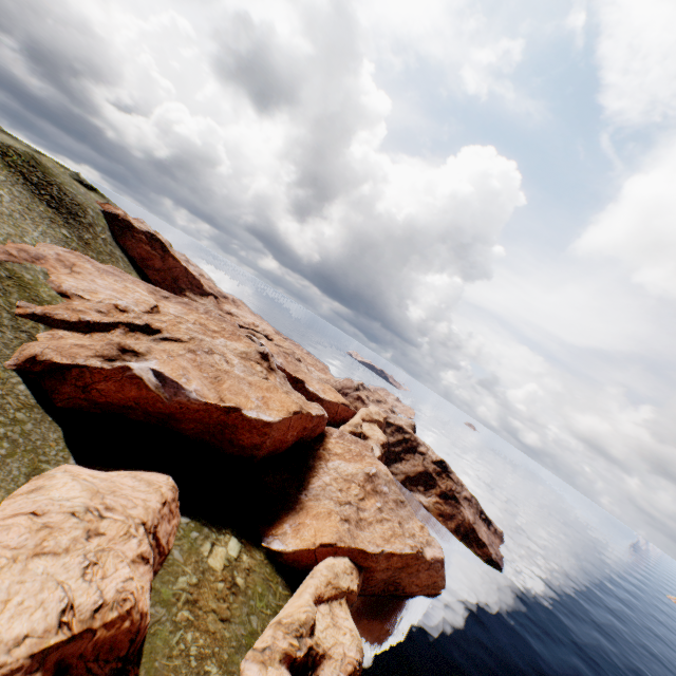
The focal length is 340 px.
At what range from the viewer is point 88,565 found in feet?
55.7

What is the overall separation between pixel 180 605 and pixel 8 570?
1127 cm

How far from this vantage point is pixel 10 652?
1298 cm

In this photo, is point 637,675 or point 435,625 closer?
point 435,625

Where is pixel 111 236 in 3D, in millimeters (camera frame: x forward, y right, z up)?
(61719, -41371, 18612)

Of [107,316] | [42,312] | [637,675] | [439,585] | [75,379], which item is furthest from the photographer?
[637,675]

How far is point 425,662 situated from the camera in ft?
114

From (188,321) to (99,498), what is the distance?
125ft

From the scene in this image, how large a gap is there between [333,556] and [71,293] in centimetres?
3987

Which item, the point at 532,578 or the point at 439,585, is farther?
the point at 532,578

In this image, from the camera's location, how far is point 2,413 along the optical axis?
2288 cm

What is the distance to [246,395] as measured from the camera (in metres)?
40.7

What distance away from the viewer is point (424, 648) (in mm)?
36500

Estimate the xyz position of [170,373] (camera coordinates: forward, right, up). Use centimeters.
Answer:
(3188, -1579, -334)

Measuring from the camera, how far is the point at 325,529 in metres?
36.2

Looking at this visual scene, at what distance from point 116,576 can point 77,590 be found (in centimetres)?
174

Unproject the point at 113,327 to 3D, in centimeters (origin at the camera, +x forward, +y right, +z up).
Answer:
(3612, -2399, 107)

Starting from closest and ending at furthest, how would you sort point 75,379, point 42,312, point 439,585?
1. point 75,379
2. point 42,312
3. point 439,585

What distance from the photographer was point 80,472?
2309 centimetres

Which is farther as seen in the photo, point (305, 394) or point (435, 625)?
point (305, 394)

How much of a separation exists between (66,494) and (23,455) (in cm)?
528

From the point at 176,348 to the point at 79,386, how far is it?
36.9 ft

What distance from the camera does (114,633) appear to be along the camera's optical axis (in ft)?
51.5
